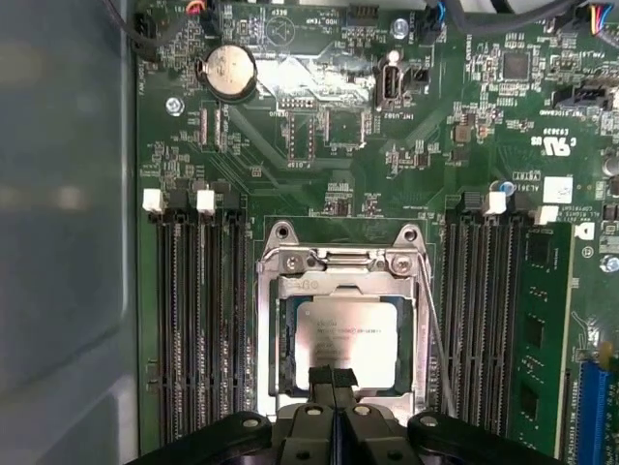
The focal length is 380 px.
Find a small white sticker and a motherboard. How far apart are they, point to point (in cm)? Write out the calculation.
Small white sticker: pixel (557, 186), depth ≈ 17.1 cm
Motherboard: pixel (353, 167), depth ≈ 16.7 cm
Difference across the image ≈ 9.3 cm
Depth difference = 17.1 - 16.7 = 0.4 cm
Total distance = √(difference across the image² + depth difference²) = √(9.3² + 0.4²) = 9.3 cm
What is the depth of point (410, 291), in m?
0.166
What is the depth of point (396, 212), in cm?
16.9
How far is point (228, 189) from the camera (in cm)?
16.6
